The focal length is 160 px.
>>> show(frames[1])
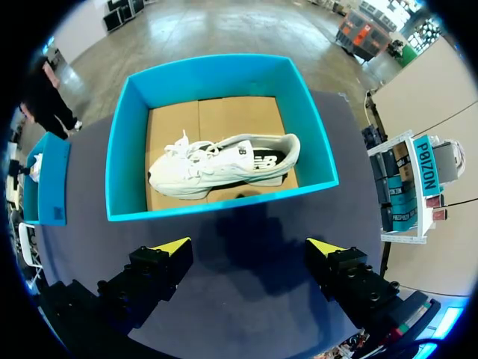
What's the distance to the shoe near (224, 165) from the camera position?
The camera is 9.2 inches from the shoe near (224, 165).

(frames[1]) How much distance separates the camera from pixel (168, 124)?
Its depth is about 13.2 inches.

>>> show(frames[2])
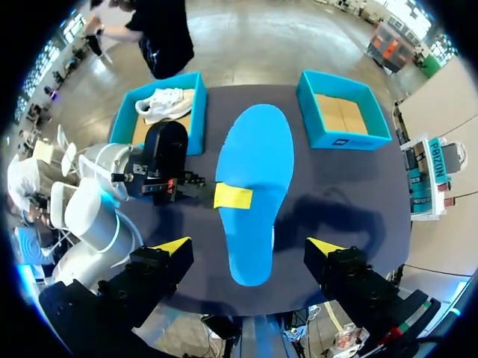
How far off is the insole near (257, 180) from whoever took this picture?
6.9 inches.

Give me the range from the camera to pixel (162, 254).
The depth is 2.8 inches.

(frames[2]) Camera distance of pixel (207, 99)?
23.6 inches, roughly.

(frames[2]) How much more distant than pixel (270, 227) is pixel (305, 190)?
Approximately 14.2 inches.

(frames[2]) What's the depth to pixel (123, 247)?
It's 8.9 inches away.

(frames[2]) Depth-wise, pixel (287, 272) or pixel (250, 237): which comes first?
It looks like pixel (250, 237) is nearer.

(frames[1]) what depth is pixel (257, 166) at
12.2 inches.

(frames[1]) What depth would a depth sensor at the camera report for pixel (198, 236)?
Looks like 12.3 inches.

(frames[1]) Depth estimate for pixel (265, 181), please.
Estimated at 13.3 inches.

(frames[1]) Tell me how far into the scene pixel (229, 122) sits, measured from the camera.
Pixel (229, 122) sits about 14.2 inches away.

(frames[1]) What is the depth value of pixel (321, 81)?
59.3 inches, roughly.

